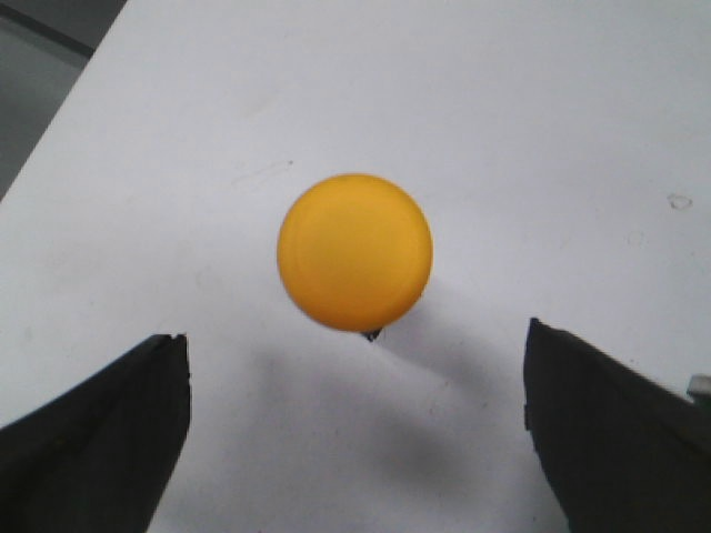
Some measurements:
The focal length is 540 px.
Operator: Am I right that the yellow button @ (353, 251) is closer to the camera than pixel (520, 250), or not? Answer in JSON.
Robot: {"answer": true}
Operator: What's the z-distance of pixel (436, 509) from the camera? In cm, please. A rough figure will do. Answer in JSON.
Robot: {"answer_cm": 19}
Operator: How far into the scene is pixel (667, 356), counting from the camera? In cm, please. A rough figure will do. Answer in JSON.
Robot: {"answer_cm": 20}
Operator: How far do you reckon pixel (520, 250) is from the yellow button @ (353, 251)? In cm, please. A rough figure will do. Answer in JSON.
Robot: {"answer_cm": 10}
Operator: How far is pixel (64, 369) from me, looking through this camera? In cm, please. A rough figure will do. Answer in JSON.
Robot: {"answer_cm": 20}
